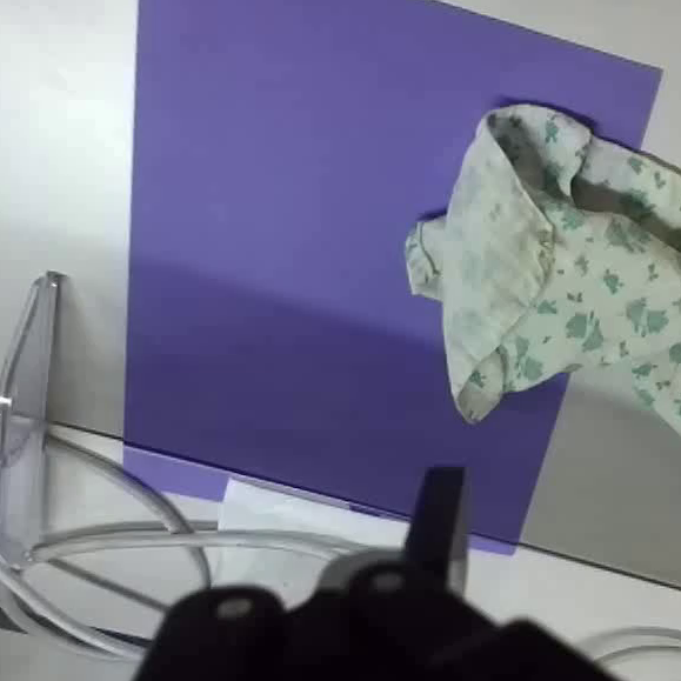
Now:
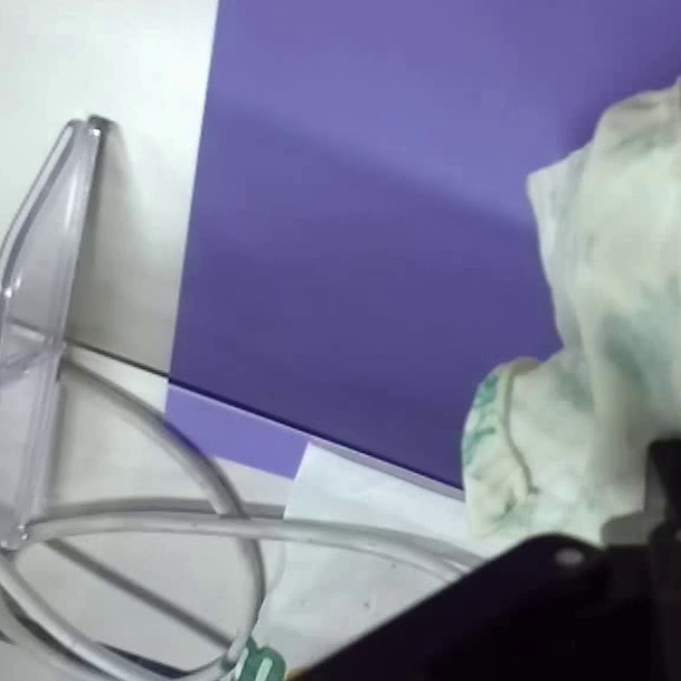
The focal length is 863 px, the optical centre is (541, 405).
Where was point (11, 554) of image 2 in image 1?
[21, 572]
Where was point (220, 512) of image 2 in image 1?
[171, 529]
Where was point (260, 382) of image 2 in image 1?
[190, 439]
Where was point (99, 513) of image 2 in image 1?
[83, 537]
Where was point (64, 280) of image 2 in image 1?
[42, 382]
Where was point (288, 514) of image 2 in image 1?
[220, 527]
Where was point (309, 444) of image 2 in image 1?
[230, 478]
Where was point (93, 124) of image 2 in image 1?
[51, 277]
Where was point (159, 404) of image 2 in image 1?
[119, 459]
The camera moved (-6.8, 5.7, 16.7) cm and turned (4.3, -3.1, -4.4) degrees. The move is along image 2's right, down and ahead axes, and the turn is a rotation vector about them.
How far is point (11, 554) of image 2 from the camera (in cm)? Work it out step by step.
Same point in image 1: (21, 572)
Lens distortion: small
Corrected for the turn = (21, 572) rotated by (-4.3, 3.1, 4.4) degrees = (62, 596)
Disparity in x = 62 - 11 = 51 px
Pixels from centre = 62 - 541 = -479 px
Depth = (focal length * move right - pixels from centre * move ahead) / disparity = (863 * (-6.8) - (-479) * 16.7) / 51 = (-5868.4 - (-7999.3)) / 51 = 2130.9 / 51 = 41.8 cm
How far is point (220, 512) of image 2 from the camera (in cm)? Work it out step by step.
Same point in image 1: (171, 529)
Lens distortion: small
Corrected for the turn = (171, 529) rotated by (-4.3, 3.1, 4.4) degrees = (210, 566)
Disparity in y = 566 - 512 = 54 px
Pixels from centre = 566 - 405 = 161 px
Depth = (focal length * move down - pixels from centre * move ahead) / disparity = (863 * 5.7 - 161 * 16.7) / 54 = (4919.1 - 2688.7) / 54 = 2230.4 / 54 = 41.3 cm
